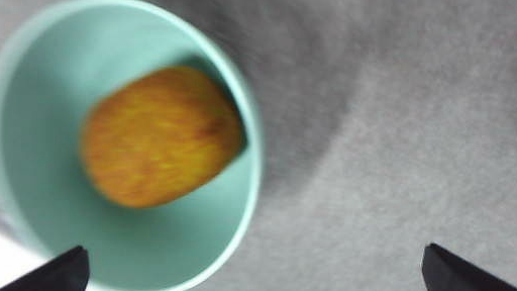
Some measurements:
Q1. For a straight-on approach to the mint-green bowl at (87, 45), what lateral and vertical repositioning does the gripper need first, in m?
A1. left 0.074, up 0.042

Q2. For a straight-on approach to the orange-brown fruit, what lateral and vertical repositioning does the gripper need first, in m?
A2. left 0.038, up 0.011

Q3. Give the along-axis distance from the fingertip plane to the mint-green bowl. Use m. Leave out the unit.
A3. 0.098

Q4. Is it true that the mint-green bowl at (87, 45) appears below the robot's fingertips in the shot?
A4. no

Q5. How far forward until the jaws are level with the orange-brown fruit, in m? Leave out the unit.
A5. 0.071

